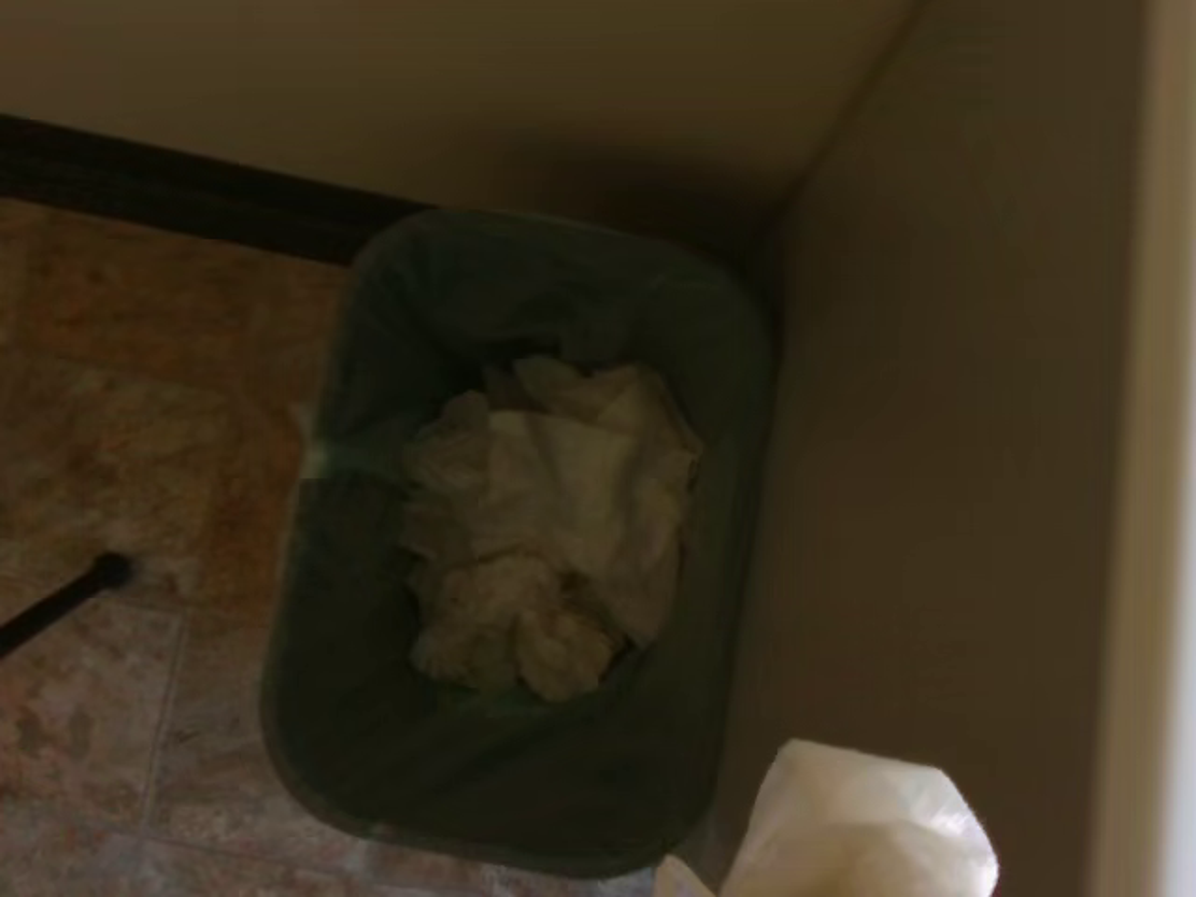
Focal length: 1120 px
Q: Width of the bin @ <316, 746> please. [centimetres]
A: 27.0 cm
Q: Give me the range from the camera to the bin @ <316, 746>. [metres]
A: 0.684 m
